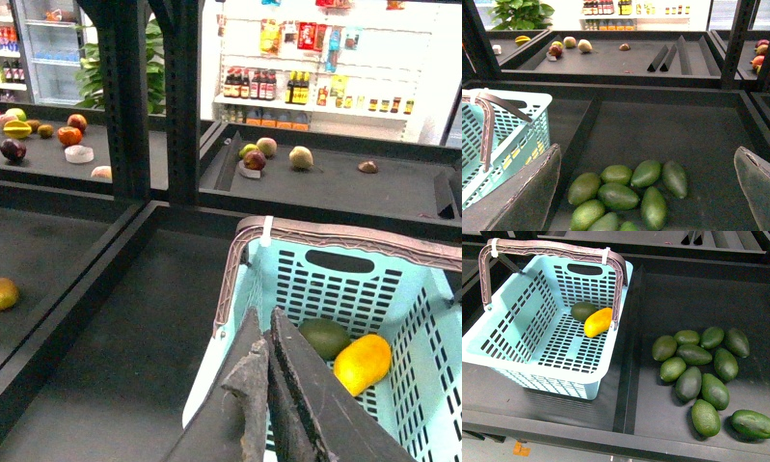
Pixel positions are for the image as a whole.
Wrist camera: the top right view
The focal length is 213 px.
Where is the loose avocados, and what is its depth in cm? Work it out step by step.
Pixel: (618, 194)
Edge pixels: (599, 190), (637, 205)
Size in pixels = sqrt((637 - 599)**2 + (205 - 190)**2) = 41 px
True size ~ 9.6 cm
Depth = focal length * true size / size in pixels = 213 * 9.6 / 41 = 49.9 cm
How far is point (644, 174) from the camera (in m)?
0.529
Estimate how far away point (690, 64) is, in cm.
115.8
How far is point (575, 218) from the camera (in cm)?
44.6
